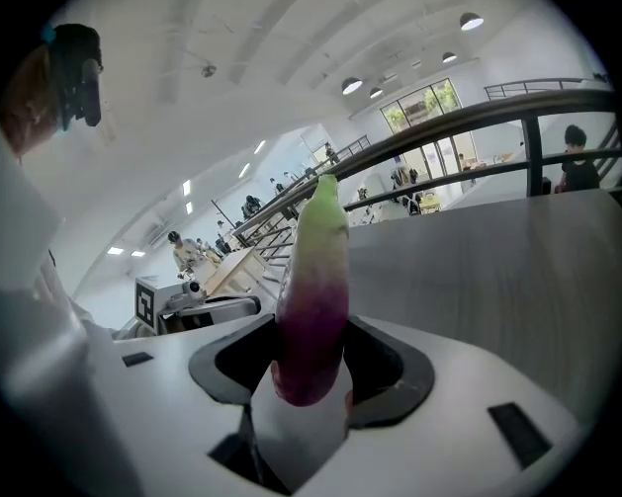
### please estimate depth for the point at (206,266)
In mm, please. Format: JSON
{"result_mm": 2242}

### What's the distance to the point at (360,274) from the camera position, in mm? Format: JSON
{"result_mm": 450}

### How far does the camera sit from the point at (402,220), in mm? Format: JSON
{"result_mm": 504}

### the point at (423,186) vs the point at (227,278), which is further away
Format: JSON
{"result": "point at (227,278)"}

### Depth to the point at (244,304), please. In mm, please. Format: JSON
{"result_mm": 170}

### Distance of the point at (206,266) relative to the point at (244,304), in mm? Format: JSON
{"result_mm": 2697}

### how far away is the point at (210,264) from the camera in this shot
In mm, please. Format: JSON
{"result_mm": 2280}

